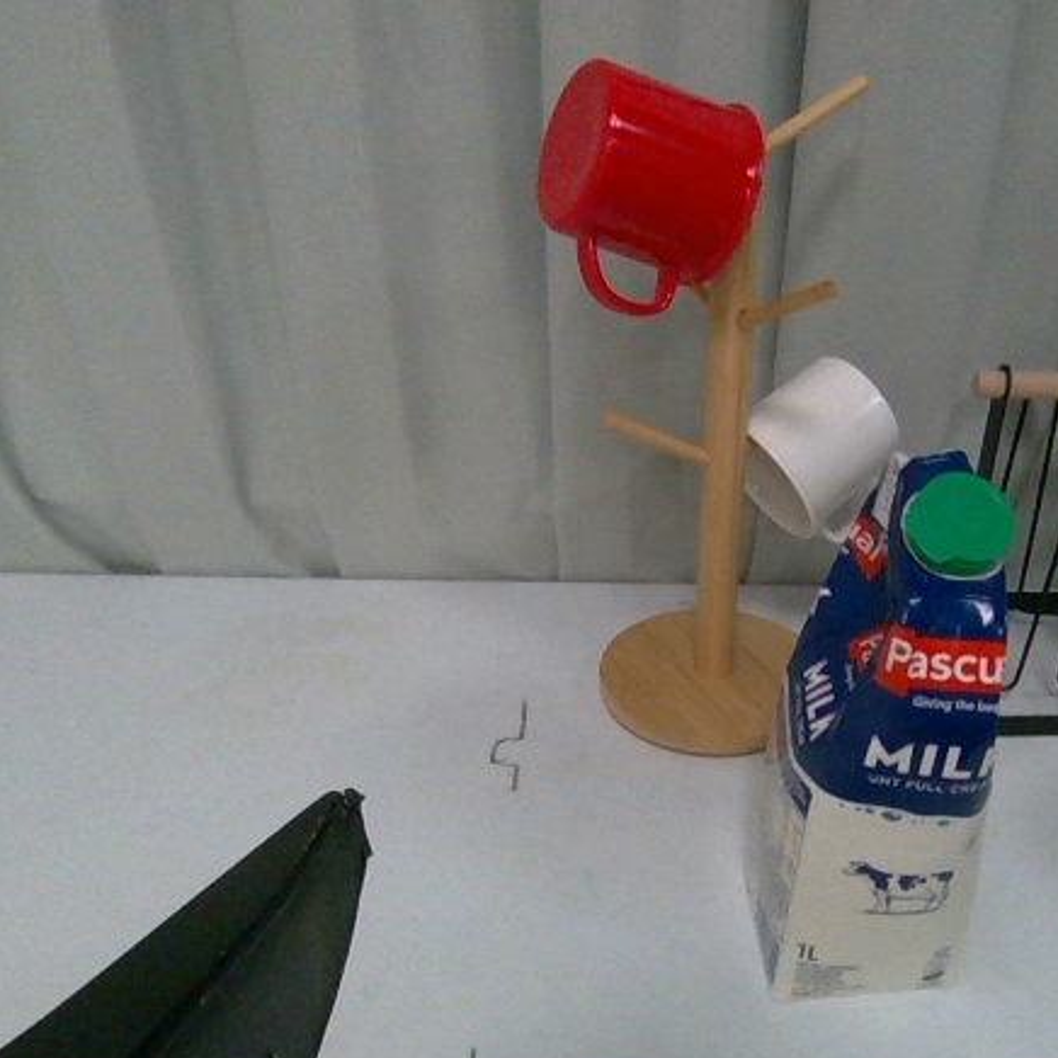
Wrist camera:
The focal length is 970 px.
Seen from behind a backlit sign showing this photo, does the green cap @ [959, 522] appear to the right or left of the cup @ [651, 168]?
left
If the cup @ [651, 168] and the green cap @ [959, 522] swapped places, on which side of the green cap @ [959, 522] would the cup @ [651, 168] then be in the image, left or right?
right
